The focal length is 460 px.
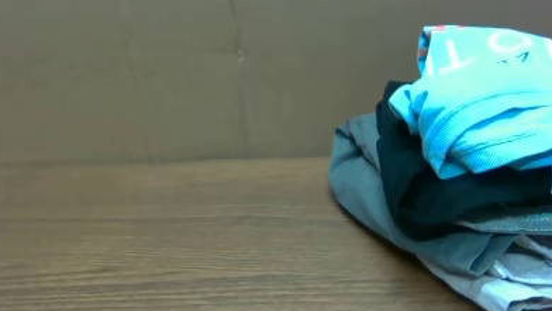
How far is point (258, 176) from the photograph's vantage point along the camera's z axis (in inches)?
23.56

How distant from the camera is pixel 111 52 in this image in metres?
0.61

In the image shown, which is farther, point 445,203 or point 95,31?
point 95,31

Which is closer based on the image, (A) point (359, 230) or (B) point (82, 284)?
(B) point (82, 284)

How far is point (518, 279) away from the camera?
34.8 centimetres

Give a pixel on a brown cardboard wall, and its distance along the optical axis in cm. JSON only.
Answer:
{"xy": [117, 35], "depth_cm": 60.2}

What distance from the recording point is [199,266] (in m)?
0.42

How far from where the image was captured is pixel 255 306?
37.3 centimetres

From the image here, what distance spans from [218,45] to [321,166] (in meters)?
0.21

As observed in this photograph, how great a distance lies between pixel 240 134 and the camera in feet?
2.14

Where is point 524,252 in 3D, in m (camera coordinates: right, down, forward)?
(0.182, 0.073, 0.363)

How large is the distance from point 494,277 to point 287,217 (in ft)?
0.69

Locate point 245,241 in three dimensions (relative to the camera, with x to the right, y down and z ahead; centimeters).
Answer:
(-3.2, 8.7, 46.2)

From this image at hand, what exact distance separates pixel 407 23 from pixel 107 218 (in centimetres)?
43.0

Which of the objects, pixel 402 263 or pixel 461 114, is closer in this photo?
pixel 461 114

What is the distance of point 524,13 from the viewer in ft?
1.89

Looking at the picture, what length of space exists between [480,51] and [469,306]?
224 millimetres

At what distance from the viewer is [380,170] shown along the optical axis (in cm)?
42.0
